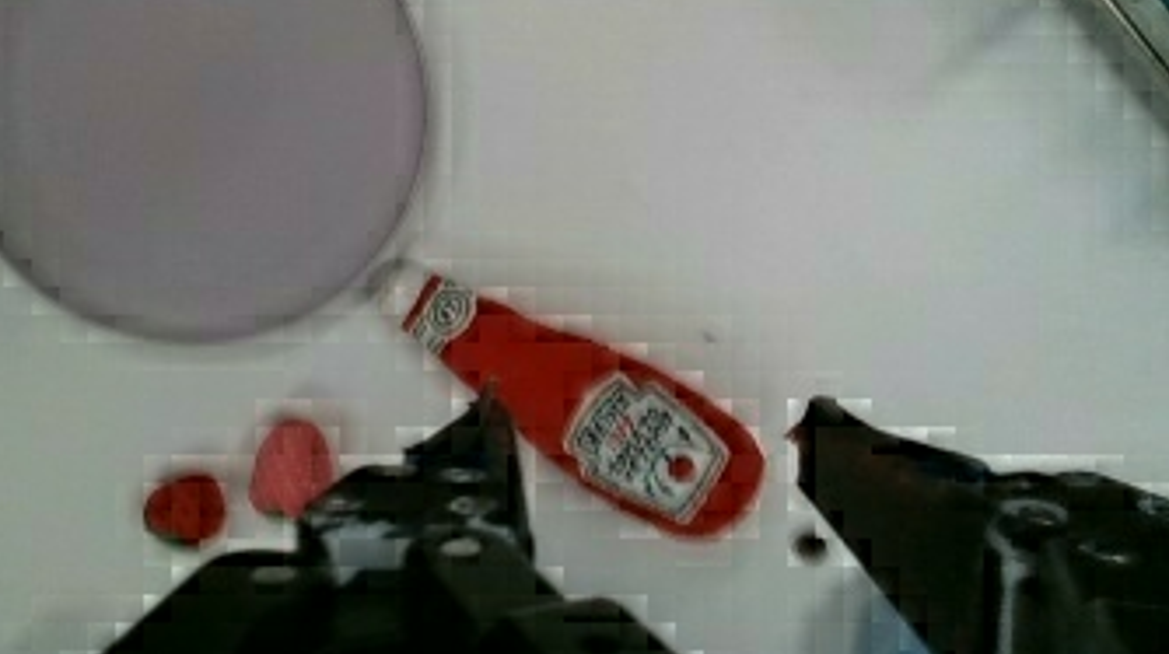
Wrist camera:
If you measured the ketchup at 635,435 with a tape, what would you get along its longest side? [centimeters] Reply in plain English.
Estimated 20.6 cm.
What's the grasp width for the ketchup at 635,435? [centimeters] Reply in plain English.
It measures about 5.5 cm.
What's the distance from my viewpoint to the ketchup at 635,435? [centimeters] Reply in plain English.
About 50.8 cm from the camera.
